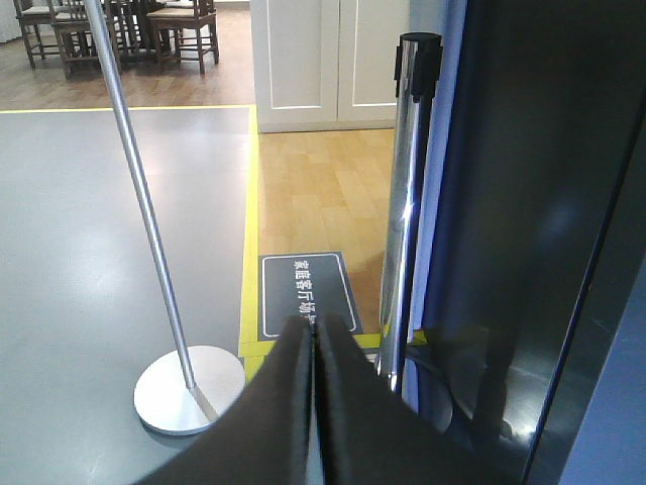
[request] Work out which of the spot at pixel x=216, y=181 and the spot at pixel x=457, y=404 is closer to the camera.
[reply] the spot at pixel x=457, y=404
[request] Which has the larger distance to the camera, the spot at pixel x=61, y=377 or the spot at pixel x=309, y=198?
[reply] the spot at pixel x=309, y=198
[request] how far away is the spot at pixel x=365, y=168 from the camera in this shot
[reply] about 2.55 meters
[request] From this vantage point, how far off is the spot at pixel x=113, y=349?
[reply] about 1.43 meters
